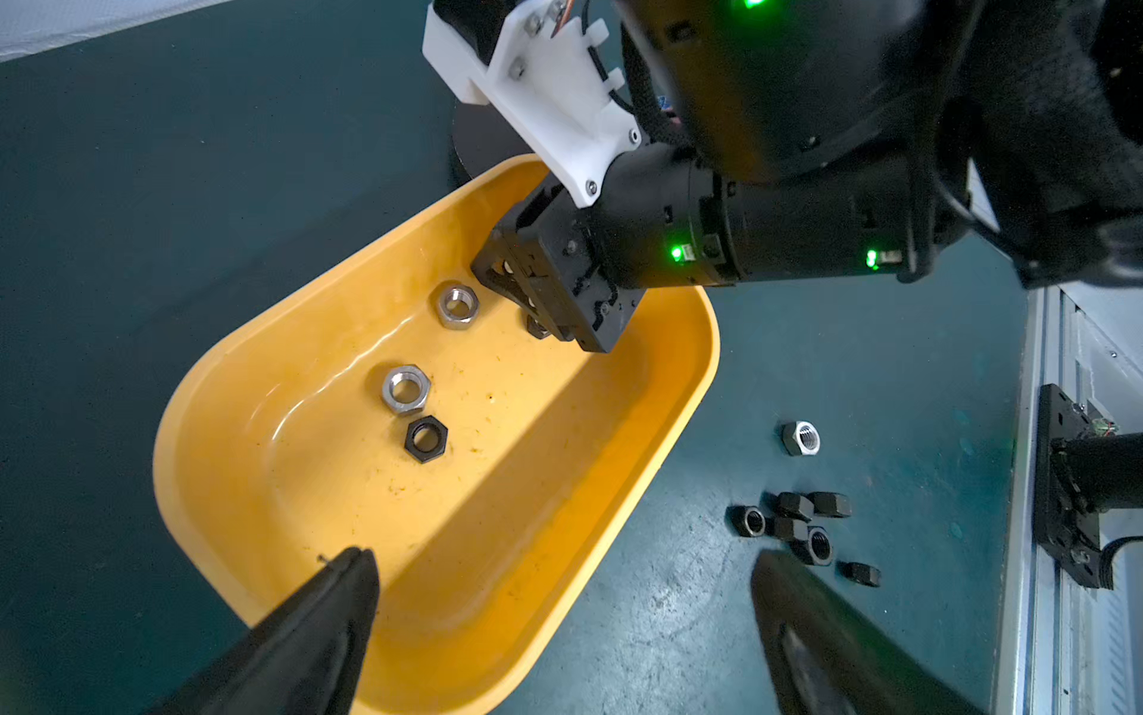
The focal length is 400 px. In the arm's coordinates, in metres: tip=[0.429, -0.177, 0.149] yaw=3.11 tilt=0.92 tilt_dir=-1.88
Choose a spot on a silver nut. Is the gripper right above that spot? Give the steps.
Silver nut: pixel (414, 393)
Spot straight below the gripper: (480, 548)
Error right in the image ~ -0.043 m
Error up in the image ~ 0.075 m
Image right, in the arm's axes = (cos(yaw), sin(yaw)) = (cos(3.11), sin(3.11)) = (-1.000, 0.032)
Image up, in the arm's axes = (-sin(yaw), cos(yaw)) = (-0.032, -1.000)
Move = error right * image right + error up * image up = -0.043 * (-1.000, 0.032) + 0.075 * (-0.032, -1.000) = (0.041, -0.076) m
Goal = tip + move = (0.429, -0.177) + (0.041, -0.076) = (0.470, -0.253) m
Distance to move = sqrt(0.041**2 + (-0.076)**2) = 0.086 m
Lined up (within 0.02 m)? 0.086 >= 0.02, so no
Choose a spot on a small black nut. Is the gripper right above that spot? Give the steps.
Small black nut: pixel (795, 507)
Spot straight below the gripper: (480, 548)
Error right in the image ~ 0.206 m
Error up in the image ~ 0.022 m
Image right, in the arm's axes = (cos(yaw), sin(yaw)) = (cos(3.11), sin(3.11)) = (-1.000, 0.032)
Image up, in the arm's axes = (-sin(yaw), cos(yaw)) = (-0.032, -1.000)
Move = error right * image right + error up * image up = 0.206 * (-1.000, 0.032) + 0.022 * (-0.032, -1.000) = (-0.207, -0.015) m
Goal = tip + move = (0.429, -0.177) + (-0.207, -0.015) = (0.222, -0.192) m
Distance to move = sqrt((-0.207)**2 + (-0.015)**2) = 0.208 m
Lined up (within 0.02 m)? 0.208 >= 0.02, so no
